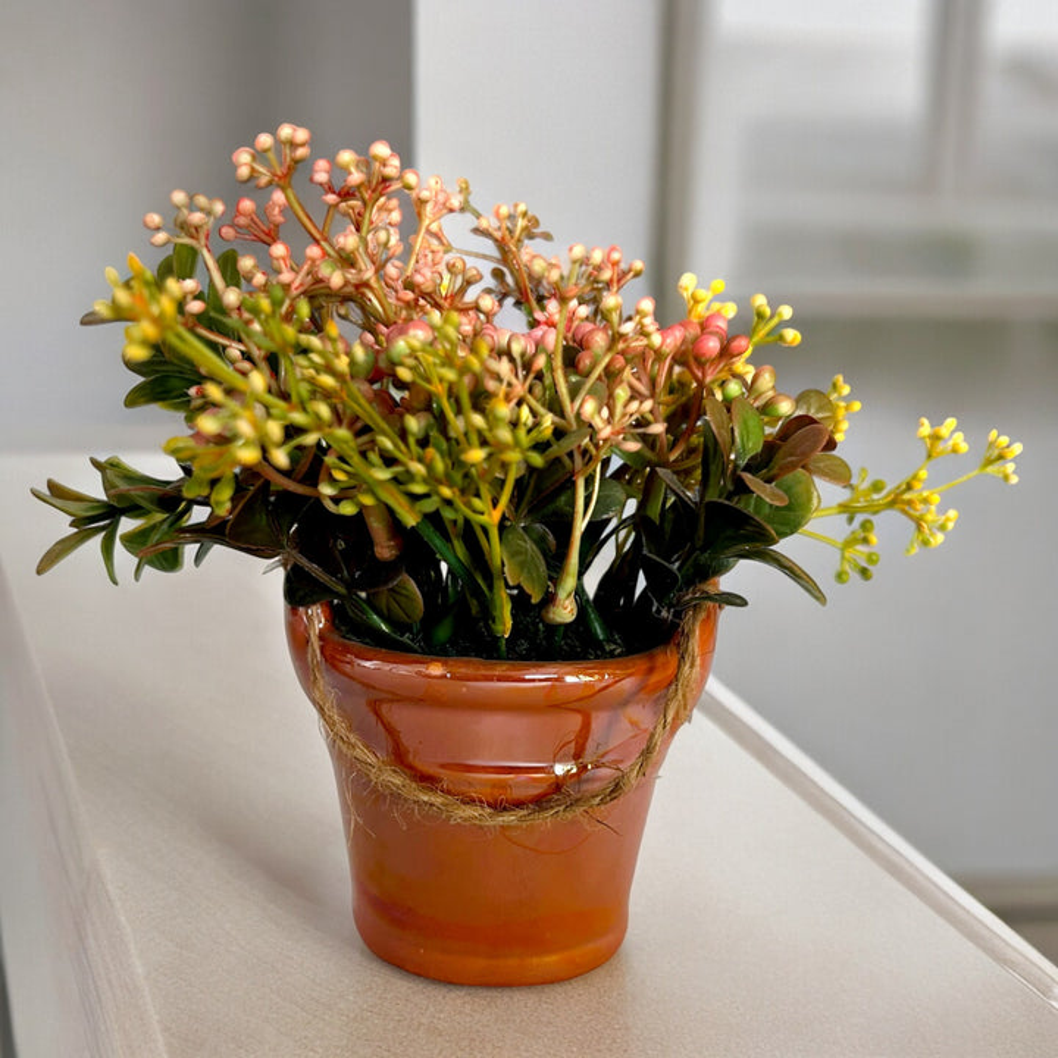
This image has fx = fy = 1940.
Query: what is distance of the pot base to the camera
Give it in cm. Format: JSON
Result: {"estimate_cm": 44.8}
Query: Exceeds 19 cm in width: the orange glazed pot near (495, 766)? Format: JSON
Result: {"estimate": false}
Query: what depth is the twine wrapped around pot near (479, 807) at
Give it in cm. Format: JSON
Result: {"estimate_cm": 43.4}
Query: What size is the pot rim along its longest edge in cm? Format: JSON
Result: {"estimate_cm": 8.6}
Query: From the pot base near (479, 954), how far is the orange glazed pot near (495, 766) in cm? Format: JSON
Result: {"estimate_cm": 5.0}
